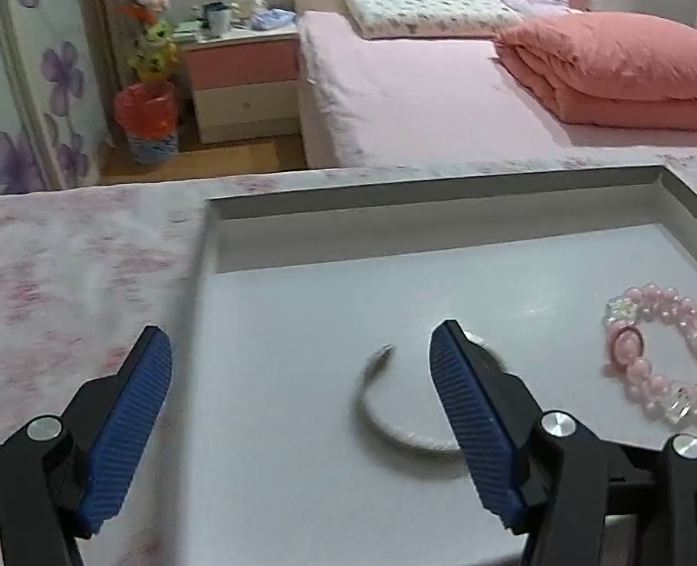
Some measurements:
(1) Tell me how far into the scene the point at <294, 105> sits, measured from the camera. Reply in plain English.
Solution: Looks like 1.849 m.
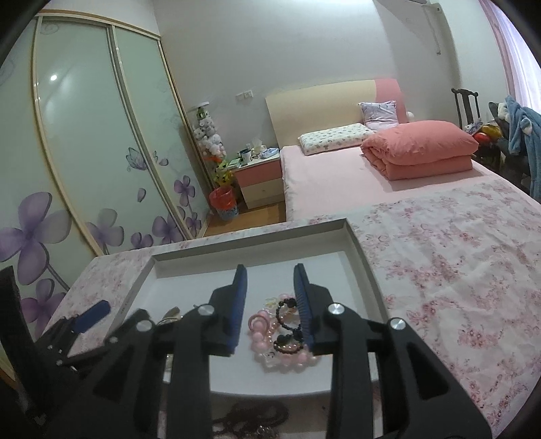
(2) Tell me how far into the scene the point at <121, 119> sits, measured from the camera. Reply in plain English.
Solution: Looks like 1.062 m.
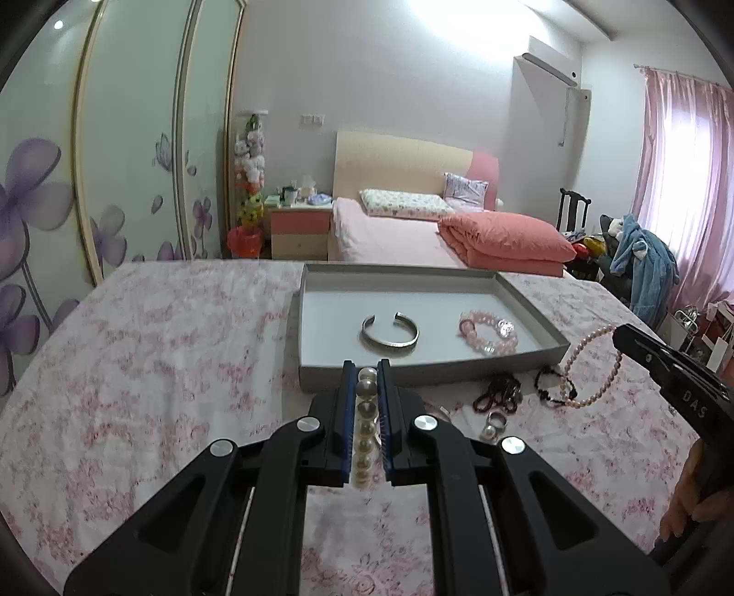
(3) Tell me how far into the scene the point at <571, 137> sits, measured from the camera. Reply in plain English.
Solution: Looks like 2.166 m.
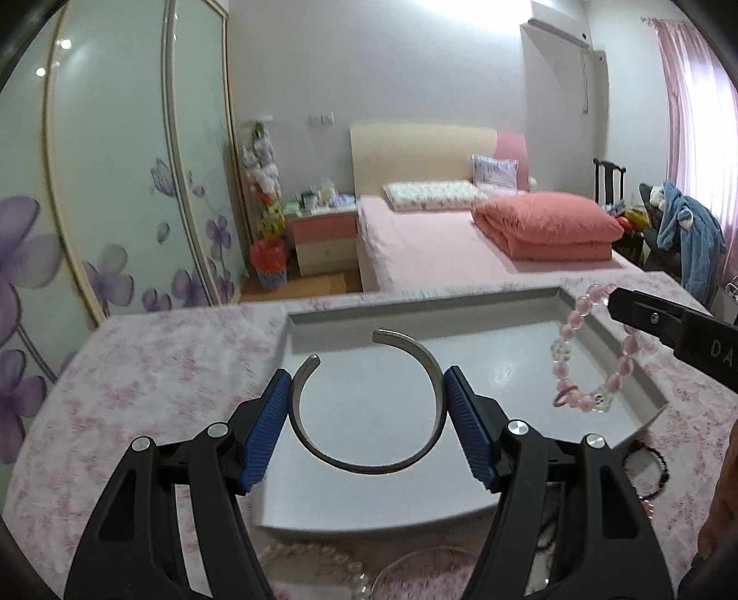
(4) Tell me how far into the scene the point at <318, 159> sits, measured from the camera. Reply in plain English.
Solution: Looks like 1.934 m.
